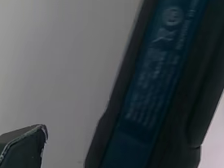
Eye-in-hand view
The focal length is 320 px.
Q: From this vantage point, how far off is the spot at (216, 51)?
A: 3.7 in
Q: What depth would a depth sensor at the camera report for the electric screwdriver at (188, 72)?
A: 3.7 in
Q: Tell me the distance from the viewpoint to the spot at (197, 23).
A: 3.7 in
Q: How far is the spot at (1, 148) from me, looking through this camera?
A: 3.0 in
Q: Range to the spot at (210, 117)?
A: 3.9 in
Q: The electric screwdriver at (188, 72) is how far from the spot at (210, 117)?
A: 0.7 in
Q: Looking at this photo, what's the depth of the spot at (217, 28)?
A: 3.7 in
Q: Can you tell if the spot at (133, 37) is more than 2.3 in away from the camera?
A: Yes
